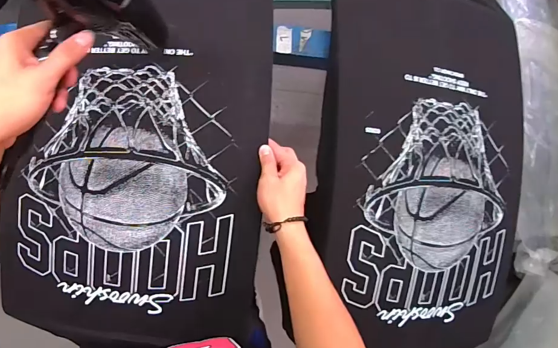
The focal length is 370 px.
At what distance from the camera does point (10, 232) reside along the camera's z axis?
464 mm

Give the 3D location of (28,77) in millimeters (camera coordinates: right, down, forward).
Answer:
(-180, -74, 222)

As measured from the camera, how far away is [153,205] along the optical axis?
0.501 meters

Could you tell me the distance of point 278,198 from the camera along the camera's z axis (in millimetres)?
468

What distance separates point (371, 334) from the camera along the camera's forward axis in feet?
1.850

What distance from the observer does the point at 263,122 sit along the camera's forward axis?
0.522 m

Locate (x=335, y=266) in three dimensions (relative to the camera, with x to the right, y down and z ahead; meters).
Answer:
(0.090, 0.136, 0.547)

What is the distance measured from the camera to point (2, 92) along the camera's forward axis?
0.211m

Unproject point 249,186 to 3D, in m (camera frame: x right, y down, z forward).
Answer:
(-0.041, 0.017, 0.518)

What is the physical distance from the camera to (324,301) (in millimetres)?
436

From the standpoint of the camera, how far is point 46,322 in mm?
487

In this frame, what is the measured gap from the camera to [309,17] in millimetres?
1223
